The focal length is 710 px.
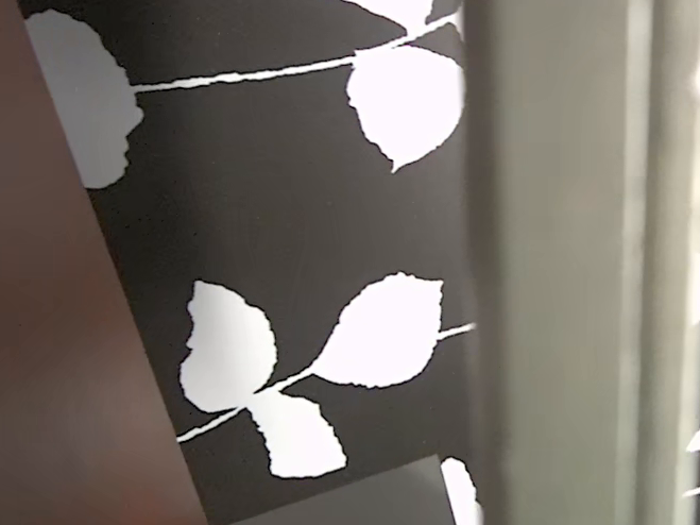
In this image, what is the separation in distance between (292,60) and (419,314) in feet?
0.630

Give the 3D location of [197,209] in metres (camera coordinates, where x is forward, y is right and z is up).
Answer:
(0.505, -0.091, 0.035)

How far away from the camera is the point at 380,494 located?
14.93 inches

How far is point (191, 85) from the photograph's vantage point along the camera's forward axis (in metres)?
0.475

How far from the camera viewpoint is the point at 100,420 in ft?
0.965

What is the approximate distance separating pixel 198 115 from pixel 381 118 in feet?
0.369

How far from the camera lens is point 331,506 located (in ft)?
1.251

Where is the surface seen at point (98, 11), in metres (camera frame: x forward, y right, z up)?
(0.457, -0.138, 0.139)

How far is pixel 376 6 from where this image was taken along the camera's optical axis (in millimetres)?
461

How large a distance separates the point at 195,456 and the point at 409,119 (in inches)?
10.69

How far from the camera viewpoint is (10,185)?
0.870ft

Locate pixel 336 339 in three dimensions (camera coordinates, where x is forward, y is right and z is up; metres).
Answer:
(0.544, -0.004, -0.050)

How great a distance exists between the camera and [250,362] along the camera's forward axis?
547 millimetres

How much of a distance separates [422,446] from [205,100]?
29.1 centimetres

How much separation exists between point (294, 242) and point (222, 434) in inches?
5.66

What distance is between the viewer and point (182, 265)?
1.698 feet

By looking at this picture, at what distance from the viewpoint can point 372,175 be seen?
1.647ft

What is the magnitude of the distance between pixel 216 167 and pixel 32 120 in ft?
0.677
